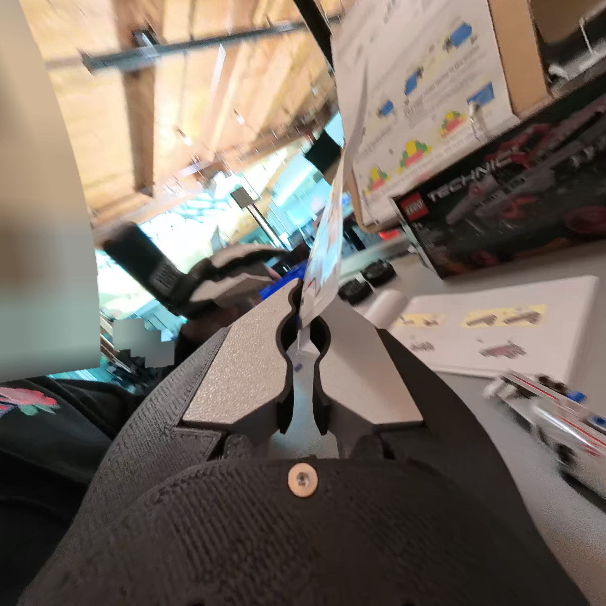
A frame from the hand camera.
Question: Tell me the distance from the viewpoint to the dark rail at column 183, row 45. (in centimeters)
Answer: about 258.5 centimeters

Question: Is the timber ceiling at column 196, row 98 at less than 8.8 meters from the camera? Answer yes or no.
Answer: yes

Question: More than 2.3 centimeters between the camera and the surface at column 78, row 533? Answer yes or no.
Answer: yes

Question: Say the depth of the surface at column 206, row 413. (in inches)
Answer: about 2.6 inches

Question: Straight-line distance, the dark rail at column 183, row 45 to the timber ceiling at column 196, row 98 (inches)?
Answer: about 64.5 inches

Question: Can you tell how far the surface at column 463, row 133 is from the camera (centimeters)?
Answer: about 37.5 centimeters

